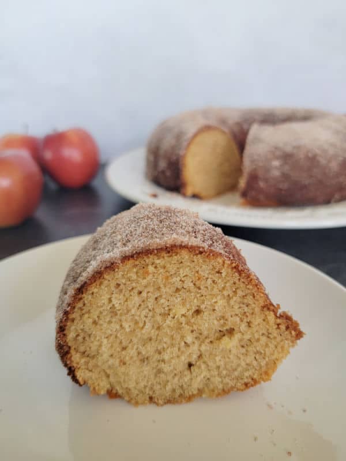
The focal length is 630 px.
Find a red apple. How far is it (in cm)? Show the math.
Location: (70, 157)
Opposite edges: (48, 135), (91, 178)
Span in pixels = √((91 - 48)² + (178 - 135)²) = 61 px
Real span ≈ 7.3 cm
Depth = focal length · real span / span in pixels = 630 · 7.3 / 61 = 75.4 cm
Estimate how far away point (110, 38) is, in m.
0.768
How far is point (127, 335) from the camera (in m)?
0.382
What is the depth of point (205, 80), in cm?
81.7
